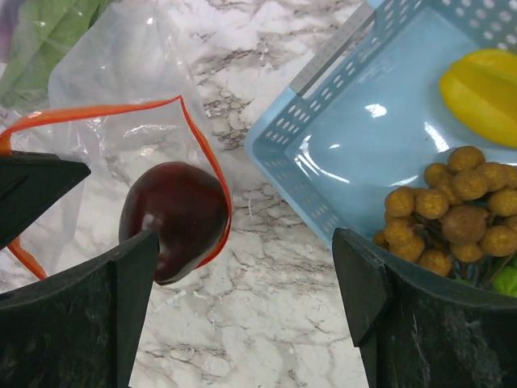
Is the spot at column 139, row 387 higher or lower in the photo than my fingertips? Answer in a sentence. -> The spot at column 139, row 387 is lower in the photo.
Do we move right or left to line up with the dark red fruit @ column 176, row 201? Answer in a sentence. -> With the gripper as reference, the dark red fruit @ column 176, row 201 sits to the left.
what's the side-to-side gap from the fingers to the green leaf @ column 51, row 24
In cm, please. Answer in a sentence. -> With respect to the gripper tips, the lateral displacement of the green leaf @ column 51, row 24 is 21.7 cm to the left.
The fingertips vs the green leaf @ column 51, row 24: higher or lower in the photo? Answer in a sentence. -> In the photo, the fingertips appear lower than the green leaf @ column 51, row 24.
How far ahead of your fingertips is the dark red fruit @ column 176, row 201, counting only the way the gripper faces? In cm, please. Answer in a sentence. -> Only counting the approach direction, the dark red fruit @ column 176, row 201 is forward of the fingertip plane by 5.2 cm.
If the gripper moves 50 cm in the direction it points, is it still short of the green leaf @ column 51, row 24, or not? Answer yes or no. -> No
